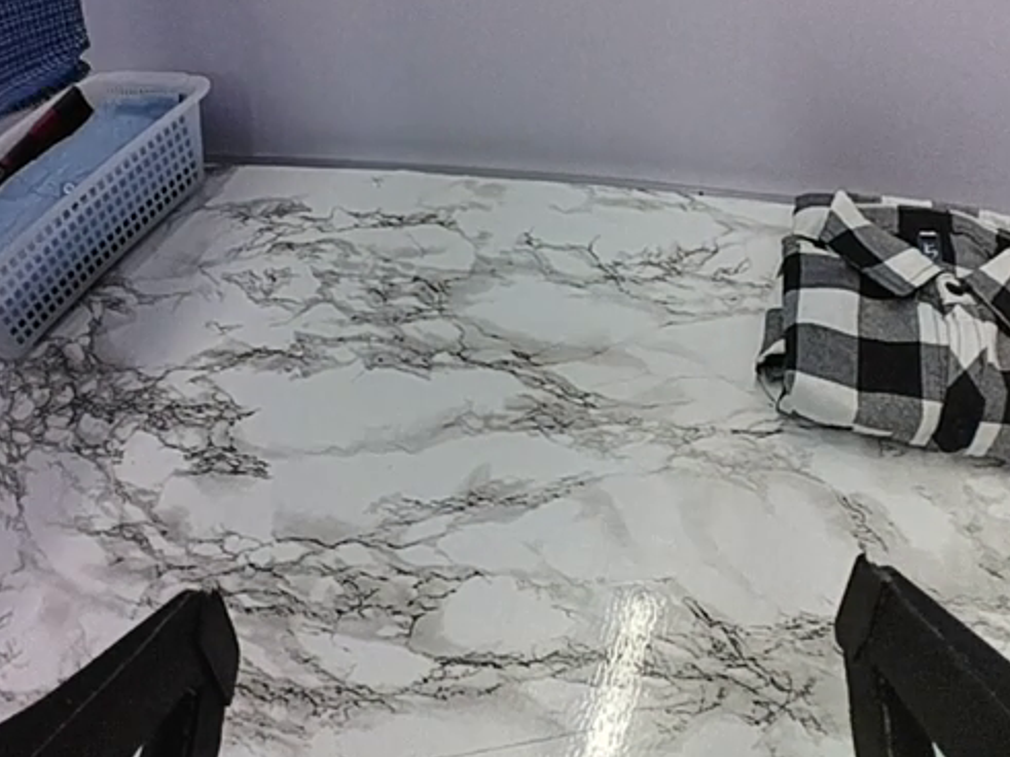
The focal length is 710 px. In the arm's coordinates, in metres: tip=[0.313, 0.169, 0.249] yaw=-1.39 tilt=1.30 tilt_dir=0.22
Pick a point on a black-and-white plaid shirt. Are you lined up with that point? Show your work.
Black-and-white plaid shirt: at (930, 326)
Spot straight below the gripper: below the image
Offset right in the image ≈ 0.213 m
Offset up in the image ≈ 0.213 m
Image right, in the arm's axes = (cos(yaw), sin(yaw)) = (cos(-1.39), sin(-1.39)) = (0.180, -0.984)
Image up, in the arm's axes = (-sin(yaw), cos(yaw)) = (0.984, 0.180)
Move = offset right × image right + offset up × image up = 0.213 × (0.180, -0.984) + 0.213 × (0.984, 0.180) = (0.248, -0.171) m
Target = tip + move = (0.313, 0.169) + (0.248, -0.171) = (0.561, -0.002) m
Distance to move = √(0.248² + (-0.171)²) = 0.301 m
Lined up (within 0.02 m)? 0.301 ≥ 0.02, so no
